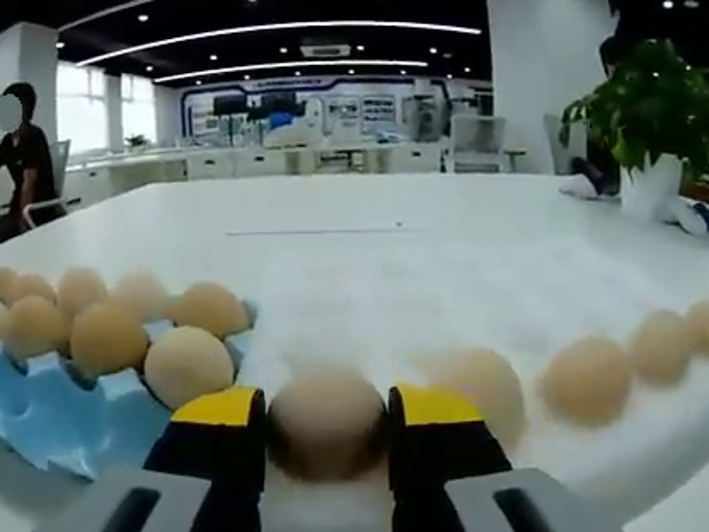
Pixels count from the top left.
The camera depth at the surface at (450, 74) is 5.000 metres.
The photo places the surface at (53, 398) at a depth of 0.112 metres.
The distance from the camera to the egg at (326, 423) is 0.099 metres.
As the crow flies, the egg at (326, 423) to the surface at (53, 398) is 0.127 metres.
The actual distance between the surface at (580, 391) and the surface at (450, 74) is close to 5.949 metres.
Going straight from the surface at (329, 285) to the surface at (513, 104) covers 3.810 metres.
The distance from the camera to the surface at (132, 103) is 4.504 metres.
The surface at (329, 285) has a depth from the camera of 0.242 metres.
